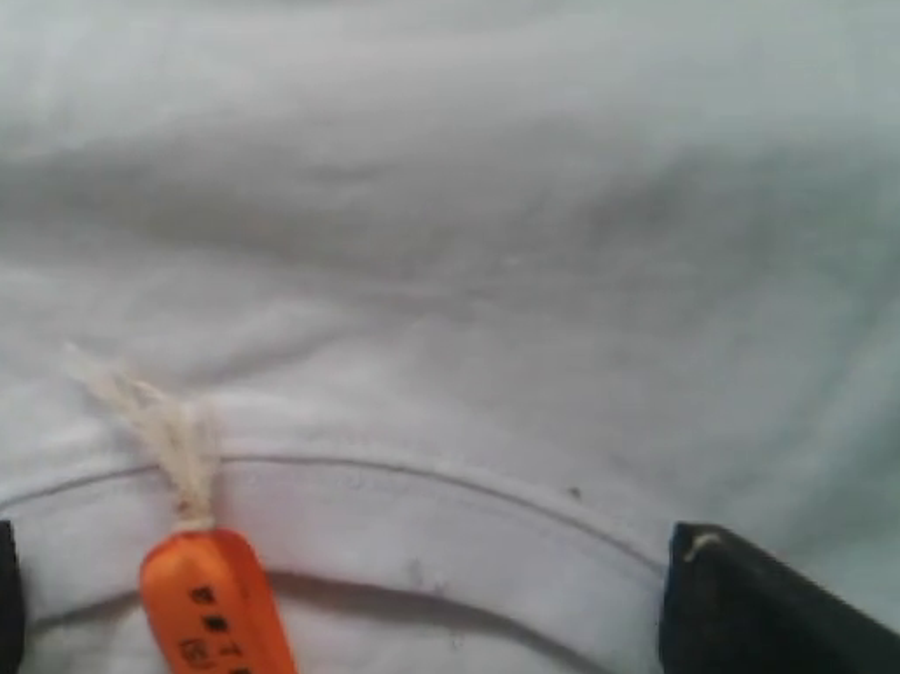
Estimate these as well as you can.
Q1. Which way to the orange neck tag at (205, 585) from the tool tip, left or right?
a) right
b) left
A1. b)

